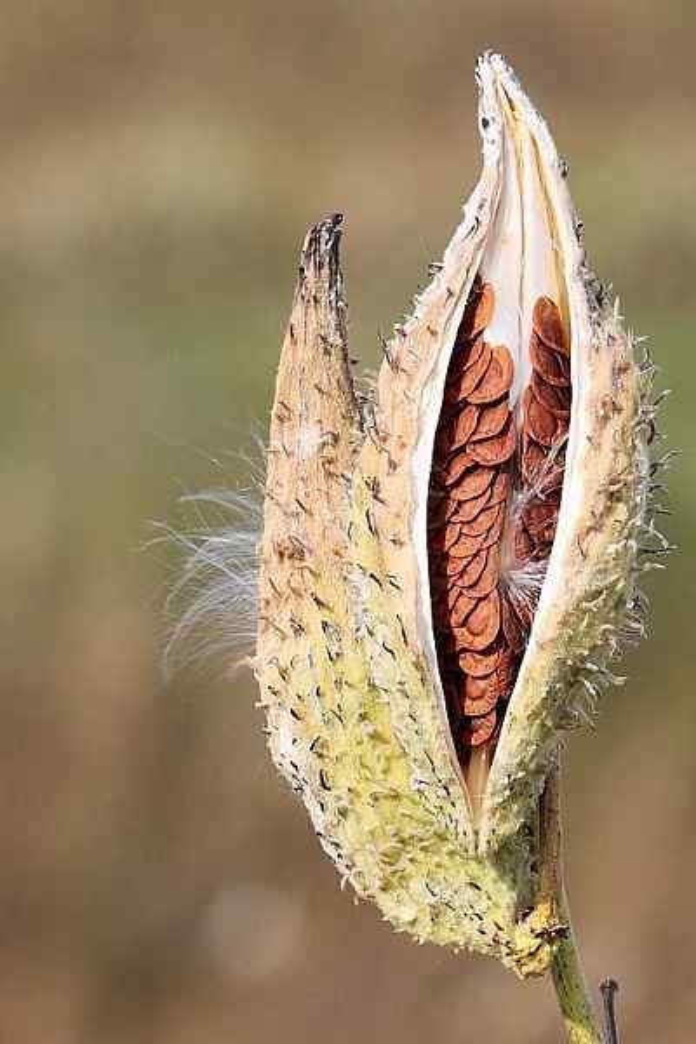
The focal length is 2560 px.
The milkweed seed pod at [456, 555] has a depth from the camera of 292 mm.
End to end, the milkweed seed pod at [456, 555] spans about 100 mm.
